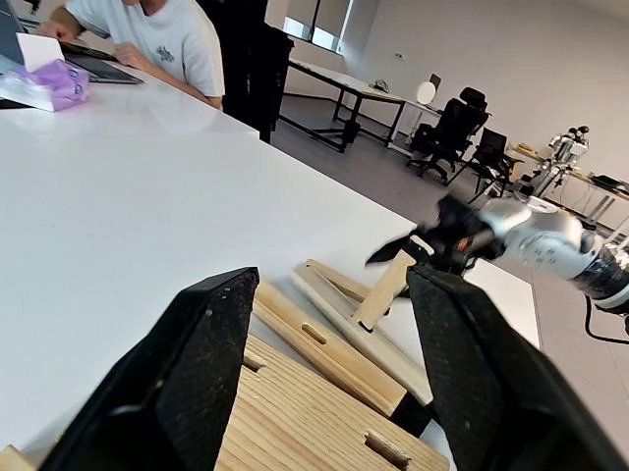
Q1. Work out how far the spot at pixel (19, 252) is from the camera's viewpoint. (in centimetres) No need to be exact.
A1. 28 centimetres

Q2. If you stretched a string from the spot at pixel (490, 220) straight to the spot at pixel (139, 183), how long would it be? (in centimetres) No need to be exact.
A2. 47 centimetres

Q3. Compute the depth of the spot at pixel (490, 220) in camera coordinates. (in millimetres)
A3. 321 millimetres

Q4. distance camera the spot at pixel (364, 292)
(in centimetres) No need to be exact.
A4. 39 centimetres

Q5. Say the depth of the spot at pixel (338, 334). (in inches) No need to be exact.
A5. 13 inches

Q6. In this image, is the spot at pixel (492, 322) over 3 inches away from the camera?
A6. No

